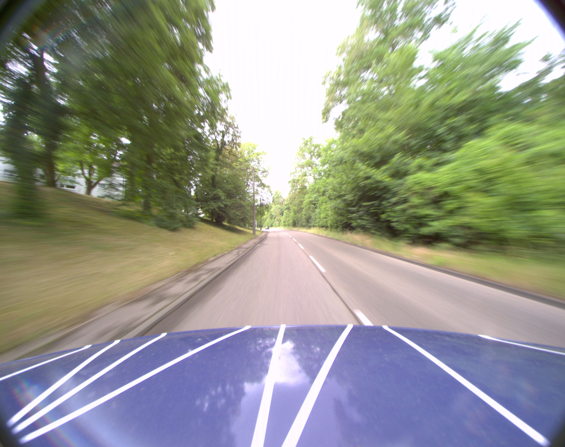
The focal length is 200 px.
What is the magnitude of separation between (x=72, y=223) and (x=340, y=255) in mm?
10975

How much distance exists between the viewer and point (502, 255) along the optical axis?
5.97 m

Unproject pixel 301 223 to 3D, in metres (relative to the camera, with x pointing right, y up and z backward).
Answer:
(4.23, 0.58, -46.66)

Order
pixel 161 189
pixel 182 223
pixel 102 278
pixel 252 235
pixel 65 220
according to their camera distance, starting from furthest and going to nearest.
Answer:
pixel 252 235, pixel 182 223, pixel 161 189, pixel 65 220, pixel 102 278

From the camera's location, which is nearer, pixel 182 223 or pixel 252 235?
pixel 182 223

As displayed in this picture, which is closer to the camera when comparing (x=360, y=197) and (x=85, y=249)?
(x=85, y=249)

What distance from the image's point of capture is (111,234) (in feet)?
24.5

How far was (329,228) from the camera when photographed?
24.3 metres

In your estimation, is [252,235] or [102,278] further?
[252,235]

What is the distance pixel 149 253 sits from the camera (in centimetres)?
729

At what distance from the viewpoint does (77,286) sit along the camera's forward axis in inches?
165

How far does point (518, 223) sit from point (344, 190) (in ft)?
32.4

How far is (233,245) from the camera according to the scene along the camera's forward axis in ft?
46.1

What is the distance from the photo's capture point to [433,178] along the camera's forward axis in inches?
308

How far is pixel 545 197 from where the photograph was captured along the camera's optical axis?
5.23 m

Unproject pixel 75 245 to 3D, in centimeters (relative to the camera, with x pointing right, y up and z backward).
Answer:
(-607, -58, -579)

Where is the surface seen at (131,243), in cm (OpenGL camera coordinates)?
(-576, -69, -754)

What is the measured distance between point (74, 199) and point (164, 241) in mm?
5886

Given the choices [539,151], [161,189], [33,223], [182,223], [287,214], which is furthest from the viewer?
[287,214]

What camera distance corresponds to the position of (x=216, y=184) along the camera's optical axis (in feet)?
73.7

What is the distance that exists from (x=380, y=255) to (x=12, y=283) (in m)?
11.1

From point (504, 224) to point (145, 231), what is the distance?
13.3 meters

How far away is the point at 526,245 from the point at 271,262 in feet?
25.8
